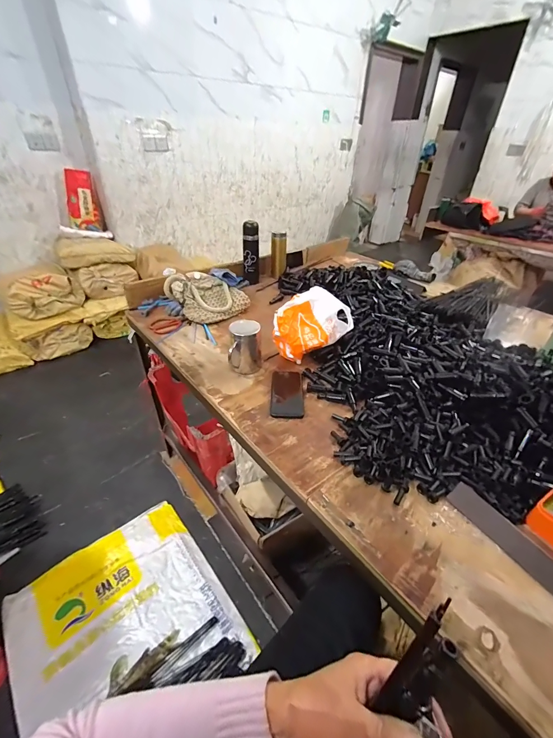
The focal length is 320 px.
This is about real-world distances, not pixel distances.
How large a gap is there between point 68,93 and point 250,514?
2517 mm

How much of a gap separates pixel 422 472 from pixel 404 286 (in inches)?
32.54

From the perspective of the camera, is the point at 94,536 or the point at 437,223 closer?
the point at 94,536

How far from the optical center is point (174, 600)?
1021 millimetres

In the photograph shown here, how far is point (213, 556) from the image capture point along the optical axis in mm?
1133

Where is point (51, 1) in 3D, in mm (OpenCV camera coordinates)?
(-1100, -1799, 1546)

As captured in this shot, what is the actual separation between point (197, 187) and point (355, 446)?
231.0 centimetres

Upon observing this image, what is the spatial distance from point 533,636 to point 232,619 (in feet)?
2.887

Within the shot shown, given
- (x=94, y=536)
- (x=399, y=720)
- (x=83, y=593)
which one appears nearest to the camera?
(x=399, y=720)

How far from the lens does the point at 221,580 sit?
3.545 ft

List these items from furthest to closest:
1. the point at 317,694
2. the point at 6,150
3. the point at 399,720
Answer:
the point at 6,150 > the point at 317,694 > the point at 399,720

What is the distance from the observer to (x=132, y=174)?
6.841ft

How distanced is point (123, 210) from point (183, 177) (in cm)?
48.0

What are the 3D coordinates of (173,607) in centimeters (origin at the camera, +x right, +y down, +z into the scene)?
(-32.7, 75.9, 100.4)

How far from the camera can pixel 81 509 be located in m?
1.251

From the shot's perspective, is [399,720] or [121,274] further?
[121,274]

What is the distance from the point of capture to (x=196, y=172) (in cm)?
225.1

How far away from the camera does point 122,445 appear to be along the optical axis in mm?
1479

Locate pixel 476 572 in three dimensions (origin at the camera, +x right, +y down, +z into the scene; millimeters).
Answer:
(285, 290, 450)

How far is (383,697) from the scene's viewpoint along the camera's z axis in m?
0.262

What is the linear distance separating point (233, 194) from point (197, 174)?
0.316m

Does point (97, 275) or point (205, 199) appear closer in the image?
point (97, 275)

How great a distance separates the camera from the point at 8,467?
137.6cm
